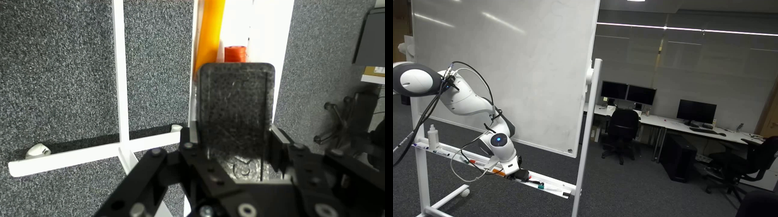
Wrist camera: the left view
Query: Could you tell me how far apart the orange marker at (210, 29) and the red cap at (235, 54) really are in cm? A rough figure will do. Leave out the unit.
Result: 3
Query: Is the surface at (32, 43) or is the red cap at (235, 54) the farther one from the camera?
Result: surface at (32, 43)
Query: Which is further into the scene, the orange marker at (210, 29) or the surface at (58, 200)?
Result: surface at (58, 200)
